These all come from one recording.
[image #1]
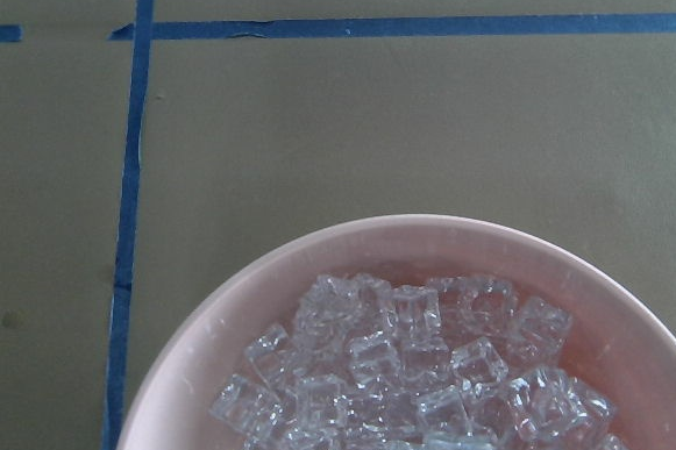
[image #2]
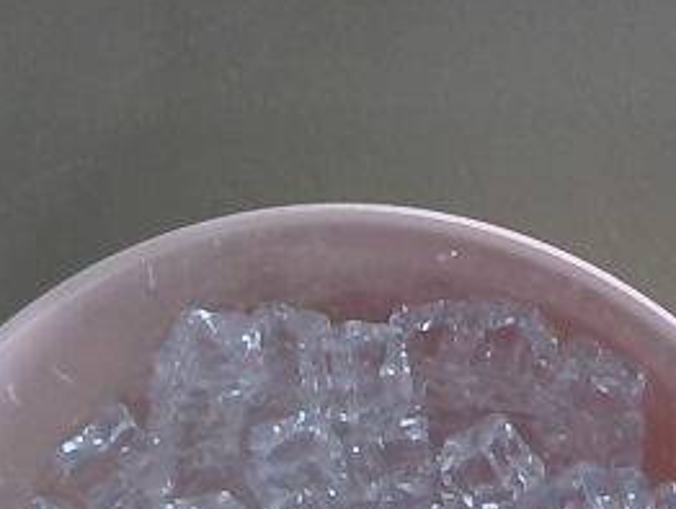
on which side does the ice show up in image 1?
right
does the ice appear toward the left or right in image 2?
right
